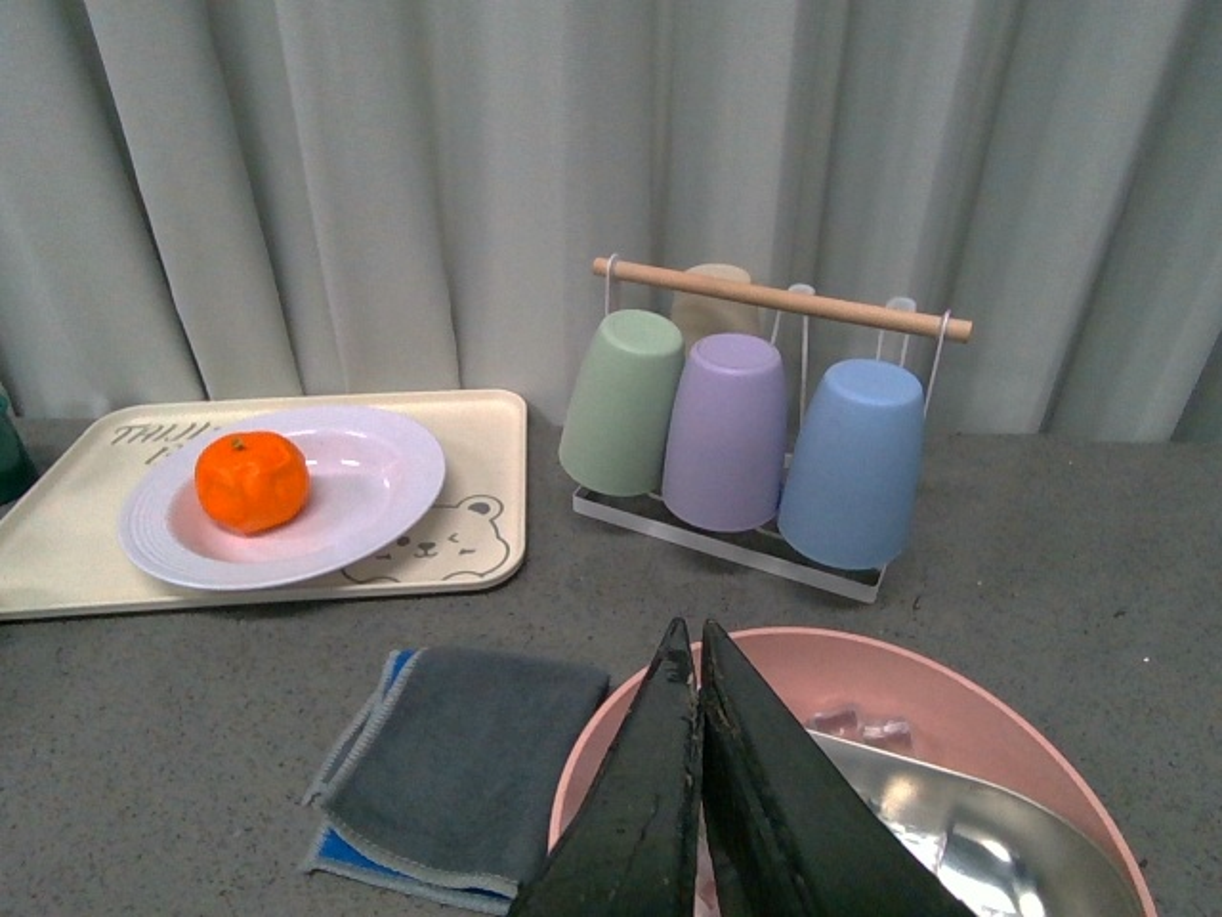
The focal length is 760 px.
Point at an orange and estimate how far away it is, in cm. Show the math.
Location: (252, 476)
Endpoints: (252, 432), (252, 533)
Size in the image = 533 - 432 = 101 px
Real size ≈ 7.3 cm
Depth = focal length · real size / size in the image = 760 · 7.3 / 101 = 54.9 cm
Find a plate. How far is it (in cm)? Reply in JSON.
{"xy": [375, 463], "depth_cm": 62.2}
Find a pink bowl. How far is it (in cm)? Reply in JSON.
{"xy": [821, 669], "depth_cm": 34.5}
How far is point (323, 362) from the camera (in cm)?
70.3
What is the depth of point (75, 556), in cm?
53.9
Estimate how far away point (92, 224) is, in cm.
59.9
